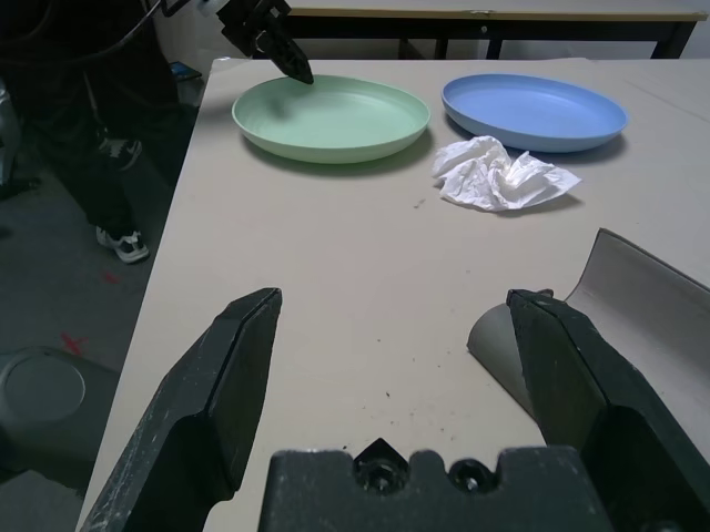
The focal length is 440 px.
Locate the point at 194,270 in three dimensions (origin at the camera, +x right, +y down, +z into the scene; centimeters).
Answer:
(-9.2, 0.5, 25.6)

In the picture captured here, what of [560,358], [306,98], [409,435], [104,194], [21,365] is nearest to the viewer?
[560,358]

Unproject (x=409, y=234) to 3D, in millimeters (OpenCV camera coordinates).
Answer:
(40, -20, 300)

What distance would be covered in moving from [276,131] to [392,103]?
0.14m

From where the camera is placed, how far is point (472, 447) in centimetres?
18.3

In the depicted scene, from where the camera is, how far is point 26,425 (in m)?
0.30

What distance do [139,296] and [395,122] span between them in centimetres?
97.2

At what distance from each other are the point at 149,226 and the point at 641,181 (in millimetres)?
1317

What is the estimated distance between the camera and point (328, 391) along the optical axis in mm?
199

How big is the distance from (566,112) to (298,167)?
0.32 meters

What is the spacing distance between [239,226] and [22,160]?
1759 millimetres

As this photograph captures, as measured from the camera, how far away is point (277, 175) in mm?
351

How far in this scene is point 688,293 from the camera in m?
0.20

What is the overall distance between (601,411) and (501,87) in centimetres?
53.0

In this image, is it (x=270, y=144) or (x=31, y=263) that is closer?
(x=270, y=144)

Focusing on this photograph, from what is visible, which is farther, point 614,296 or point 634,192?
point 634,192

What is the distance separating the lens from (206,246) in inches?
10.79

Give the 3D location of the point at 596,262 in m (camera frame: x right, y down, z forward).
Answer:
(0.132, -0.001, 0.233)

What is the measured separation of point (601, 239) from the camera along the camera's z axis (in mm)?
227

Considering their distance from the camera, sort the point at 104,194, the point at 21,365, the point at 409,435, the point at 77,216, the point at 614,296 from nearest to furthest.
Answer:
the point at 409,435, the point at 614,296, the point at 21,365, the point at 104,194, the point at 77,216

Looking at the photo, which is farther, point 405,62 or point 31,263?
point 31,263

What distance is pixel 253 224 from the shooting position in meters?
0.30

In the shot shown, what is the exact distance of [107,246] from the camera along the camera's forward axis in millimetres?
1275
